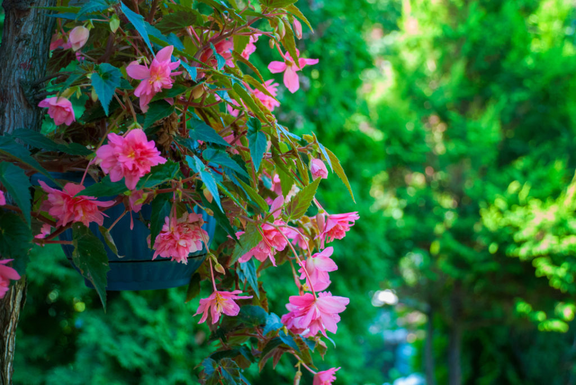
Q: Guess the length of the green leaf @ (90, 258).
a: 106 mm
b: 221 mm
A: a
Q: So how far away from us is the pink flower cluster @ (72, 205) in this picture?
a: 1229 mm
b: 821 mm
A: b
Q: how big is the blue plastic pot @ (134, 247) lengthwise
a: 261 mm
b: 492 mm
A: a
